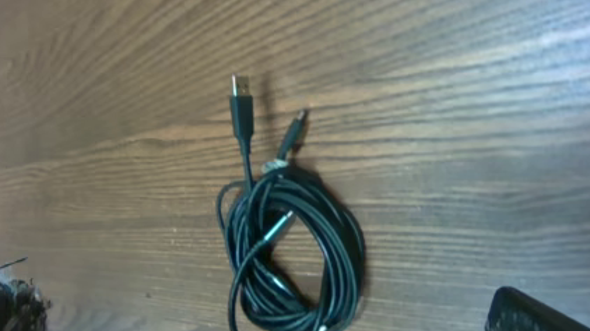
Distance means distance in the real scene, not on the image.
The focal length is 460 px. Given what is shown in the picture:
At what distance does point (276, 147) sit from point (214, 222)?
0.085 m

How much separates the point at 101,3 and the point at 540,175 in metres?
0.371

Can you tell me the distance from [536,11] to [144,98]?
290 mm

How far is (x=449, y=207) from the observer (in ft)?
0.820

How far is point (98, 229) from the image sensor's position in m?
0.435

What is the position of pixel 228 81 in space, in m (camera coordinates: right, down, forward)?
(-0.048, -0.061, 0.323)

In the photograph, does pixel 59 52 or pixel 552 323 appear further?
pixel 59 52

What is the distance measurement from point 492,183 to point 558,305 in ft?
0.211

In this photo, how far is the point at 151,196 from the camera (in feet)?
1.261

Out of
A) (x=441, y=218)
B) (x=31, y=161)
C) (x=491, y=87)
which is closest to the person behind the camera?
(x=491, y=87)

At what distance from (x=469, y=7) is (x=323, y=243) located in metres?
0.153

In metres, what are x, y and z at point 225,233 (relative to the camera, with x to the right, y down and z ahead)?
(-0.049, 0.048, 0.321)

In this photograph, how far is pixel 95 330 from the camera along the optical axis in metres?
0.460

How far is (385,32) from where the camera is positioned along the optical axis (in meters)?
0.256

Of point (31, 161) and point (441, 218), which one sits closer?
point (441, 218)

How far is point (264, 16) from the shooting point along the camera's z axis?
29.9cm

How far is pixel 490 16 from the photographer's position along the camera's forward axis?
226 millimetres

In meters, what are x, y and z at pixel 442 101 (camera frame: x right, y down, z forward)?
(0.078, -0.034, 0.244)

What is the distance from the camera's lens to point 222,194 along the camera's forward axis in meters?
0.338

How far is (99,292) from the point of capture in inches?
17.61

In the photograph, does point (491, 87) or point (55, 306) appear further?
point (55, 306)

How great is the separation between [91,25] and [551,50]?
371 mm

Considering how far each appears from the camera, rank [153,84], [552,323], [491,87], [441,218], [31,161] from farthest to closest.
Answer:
[31,161] > [153,84] > [441,218] > [491,87] > [552,323]
